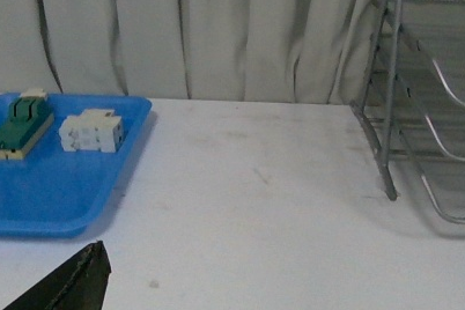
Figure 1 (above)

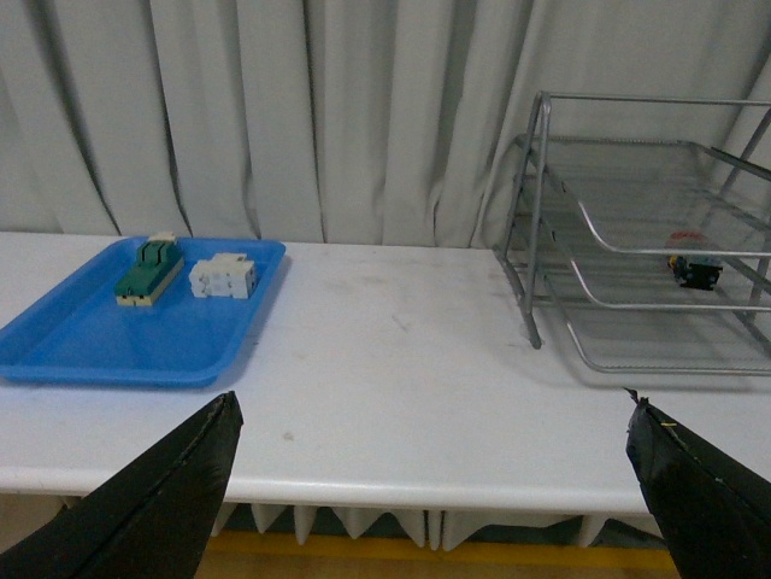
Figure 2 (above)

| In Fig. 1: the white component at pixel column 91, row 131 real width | 0.084 metres |
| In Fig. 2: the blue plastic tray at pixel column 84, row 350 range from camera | 0.538 metres |
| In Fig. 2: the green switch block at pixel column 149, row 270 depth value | 0.638 metres |
